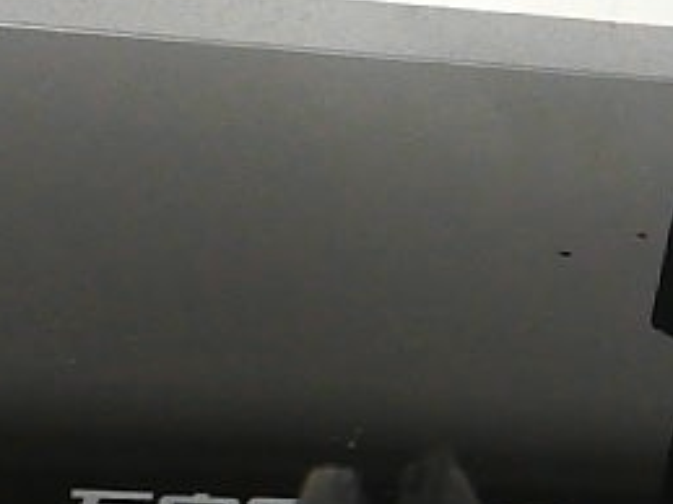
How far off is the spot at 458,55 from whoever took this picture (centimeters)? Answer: Around 50.1 cm.
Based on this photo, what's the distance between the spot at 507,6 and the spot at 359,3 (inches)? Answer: Around 2.7 in.
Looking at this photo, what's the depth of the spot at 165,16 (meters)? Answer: Around 0.510 m.
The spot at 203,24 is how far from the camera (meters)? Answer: Around 0.505 m.
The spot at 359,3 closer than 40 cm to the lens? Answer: No.
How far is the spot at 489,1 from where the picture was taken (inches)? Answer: Around 22.3 in.
